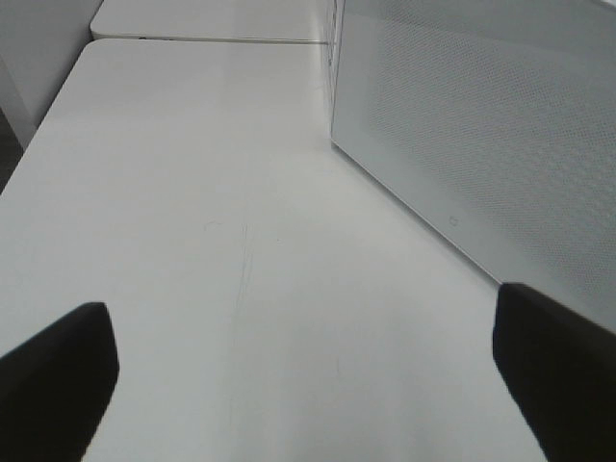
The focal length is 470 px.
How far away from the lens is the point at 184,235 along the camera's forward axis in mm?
455

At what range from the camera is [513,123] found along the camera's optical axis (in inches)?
13.29

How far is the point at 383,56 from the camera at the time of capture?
41.5 centimetres

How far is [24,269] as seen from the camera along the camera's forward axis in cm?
42.4

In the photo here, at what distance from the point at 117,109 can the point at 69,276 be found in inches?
9.68

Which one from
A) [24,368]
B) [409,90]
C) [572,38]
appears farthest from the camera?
[409,90]

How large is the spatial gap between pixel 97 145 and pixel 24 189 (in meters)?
0.088

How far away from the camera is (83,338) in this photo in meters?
0.104

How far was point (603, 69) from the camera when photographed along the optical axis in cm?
27.4

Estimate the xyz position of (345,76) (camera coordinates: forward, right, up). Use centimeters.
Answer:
(47.1, 3.8, 13.2)

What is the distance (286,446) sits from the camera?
332mm

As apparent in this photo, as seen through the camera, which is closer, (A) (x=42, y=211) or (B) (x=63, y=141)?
(A) (x=42, y=211)

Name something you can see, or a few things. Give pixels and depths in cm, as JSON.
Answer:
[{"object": "microwave door", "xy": [481, 144], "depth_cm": 36.9}]

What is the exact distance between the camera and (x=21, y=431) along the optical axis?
83 mm

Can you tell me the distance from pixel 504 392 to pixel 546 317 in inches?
12.00

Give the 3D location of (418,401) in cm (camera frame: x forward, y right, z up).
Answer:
(35.5, 8.3, -14.3)

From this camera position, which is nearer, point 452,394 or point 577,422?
point 577,422

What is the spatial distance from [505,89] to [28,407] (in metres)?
0.331
